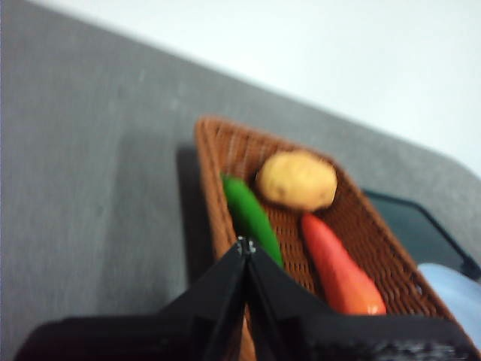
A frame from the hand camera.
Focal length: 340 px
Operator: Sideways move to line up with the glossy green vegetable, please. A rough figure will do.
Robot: 5 mm right
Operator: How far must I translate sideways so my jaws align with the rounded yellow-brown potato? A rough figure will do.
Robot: 52 mm right
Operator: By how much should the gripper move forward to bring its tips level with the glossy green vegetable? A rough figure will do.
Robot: 149 mm
